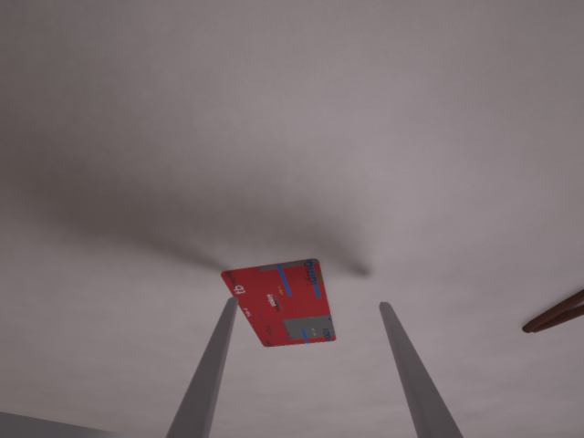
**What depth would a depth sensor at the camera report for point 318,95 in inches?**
3.1 inches or so.

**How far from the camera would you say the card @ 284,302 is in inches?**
I'd estimate 5.7 inches.

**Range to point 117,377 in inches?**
Close to 8.7 inches.

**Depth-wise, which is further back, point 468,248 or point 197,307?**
Point 197,307 sits farther back.

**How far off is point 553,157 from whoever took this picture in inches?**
I'd say 3.5 inches.

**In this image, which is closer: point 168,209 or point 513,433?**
The closer one is point 168,209.

